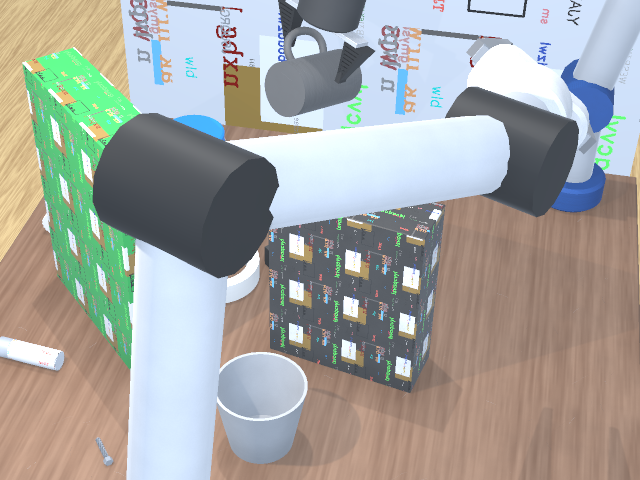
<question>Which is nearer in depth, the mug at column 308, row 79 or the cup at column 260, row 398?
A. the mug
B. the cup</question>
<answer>B</answer>
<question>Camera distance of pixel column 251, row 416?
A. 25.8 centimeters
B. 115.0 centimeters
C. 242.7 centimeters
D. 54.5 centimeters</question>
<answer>B</answer>
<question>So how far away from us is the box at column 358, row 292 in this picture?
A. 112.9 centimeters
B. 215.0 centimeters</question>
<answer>A</answer>
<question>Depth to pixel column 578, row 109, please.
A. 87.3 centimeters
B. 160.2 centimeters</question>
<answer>A</answer>
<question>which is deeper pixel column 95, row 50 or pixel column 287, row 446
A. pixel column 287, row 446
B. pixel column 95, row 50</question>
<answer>B</answer>
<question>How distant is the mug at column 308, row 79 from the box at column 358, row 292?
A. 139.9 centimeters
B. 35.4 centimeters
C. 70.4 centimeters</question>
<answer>B</answer>
